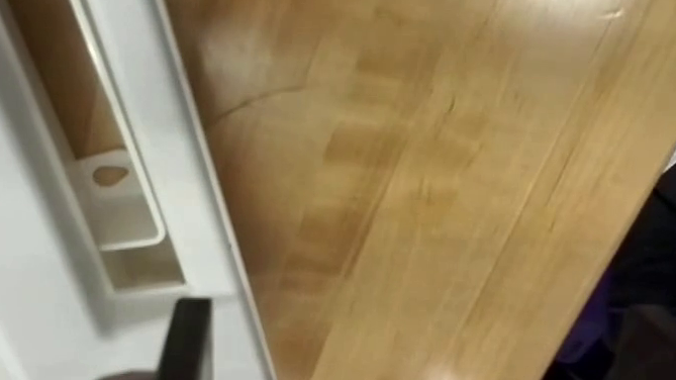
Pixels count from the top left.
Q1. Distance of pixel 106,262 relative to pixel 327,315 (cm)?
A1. Approx. 10.1 centimeters.

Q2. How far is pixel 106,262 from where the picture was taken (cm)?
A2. Approx. 22.6 centimeters.

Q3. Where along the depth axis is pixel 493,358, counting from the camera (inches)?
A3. Approx. 12.5 inches.

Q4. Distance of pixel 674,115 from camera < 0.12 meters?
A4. No.

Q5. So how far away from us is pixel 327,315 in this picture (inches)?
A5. Approx. 11.6 inches.

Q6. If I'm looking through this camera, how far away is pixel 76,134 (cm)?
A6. Approx. 24.8 centimeters.

